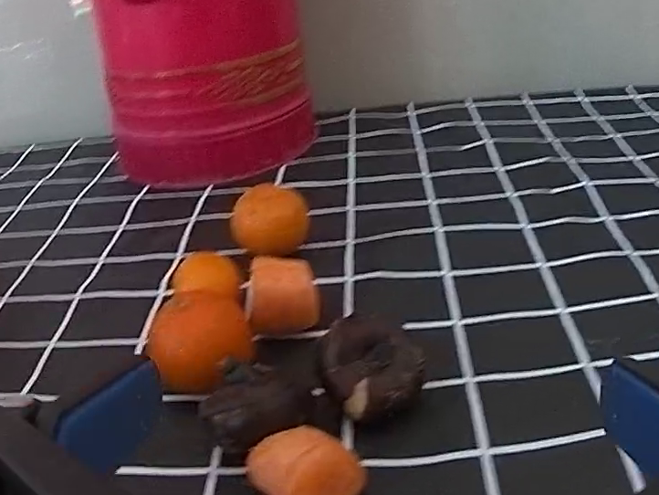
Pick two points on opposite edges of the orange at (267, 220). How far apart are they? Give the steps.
Actual span ≈ 3.9 cm
Edge pixels: (230, 220), (308, 220)
Apparent span = 308 − 230 = 78 px
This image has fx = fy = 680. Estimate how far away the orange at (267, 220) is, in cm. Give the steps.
Distance from the camera = focal length × actual span / apparent span = 680 × 3.9 / 78 = 34.0 cm
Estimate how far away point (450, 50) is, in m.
0.555
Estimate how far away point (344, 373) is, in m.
0.231
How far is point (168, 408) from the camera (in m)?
0.244
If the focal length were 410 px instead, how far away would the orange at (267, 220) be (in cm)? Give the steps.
Distance from the camera = focal length × actual span / apparent span = 410 × 3.9 / 78 = 20.5 cm
